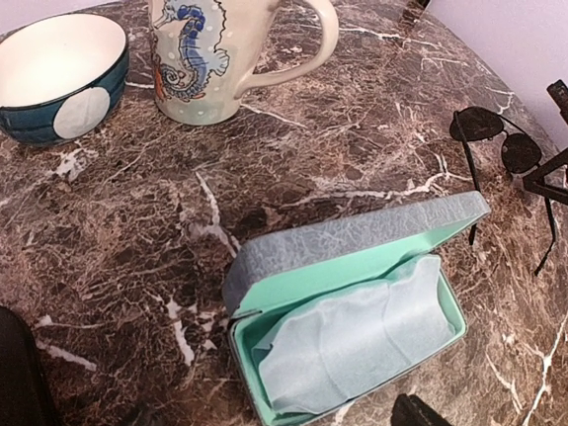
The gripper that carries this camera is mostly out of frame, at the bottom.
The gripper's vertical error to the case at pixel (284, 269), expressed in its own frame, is 3 centimeters up.
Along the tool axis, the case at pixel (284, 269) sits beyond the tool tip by 4 centimeters.
